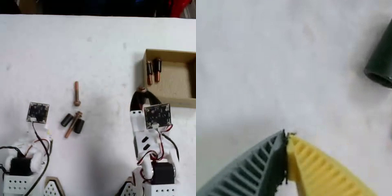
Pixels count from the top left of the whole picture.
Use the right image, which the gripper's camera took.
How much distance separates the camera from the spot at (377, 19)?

Close to 14.7 cm.

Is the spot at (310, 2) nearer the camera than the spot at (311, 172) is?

no

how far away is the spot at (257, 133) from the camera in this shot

14.5 cm, roughly.

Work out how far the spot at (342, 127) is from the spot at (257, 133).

My estimate is 4.2 cm.

